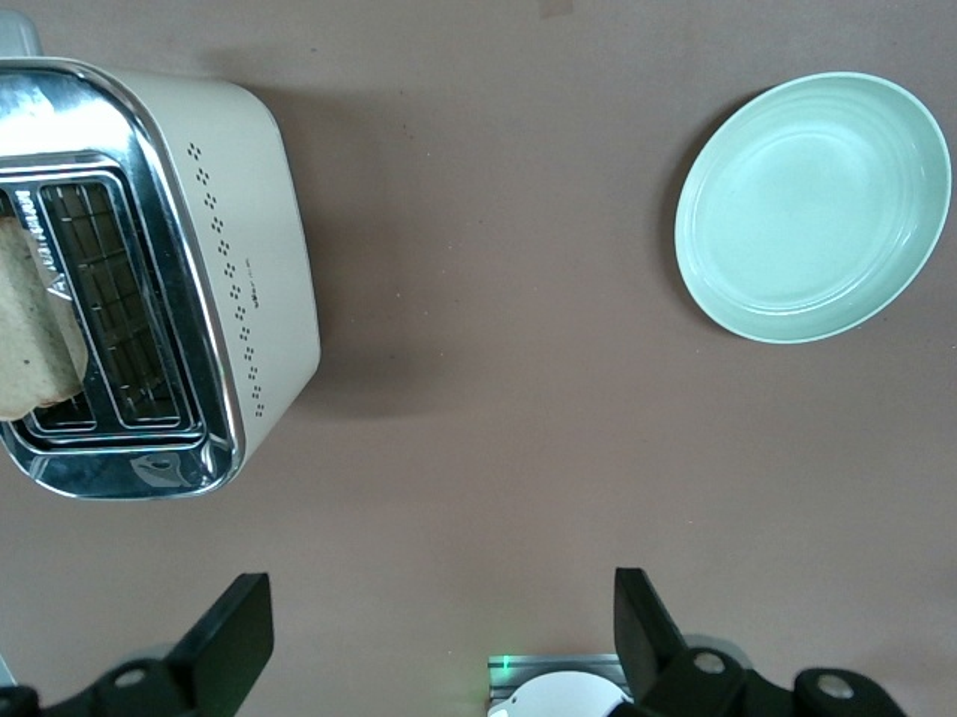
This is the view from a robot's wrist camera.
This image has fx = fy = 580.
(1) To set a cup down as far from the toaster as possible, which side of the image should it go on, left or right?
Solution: right
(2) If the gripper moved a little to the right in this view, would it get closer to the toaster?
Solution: no
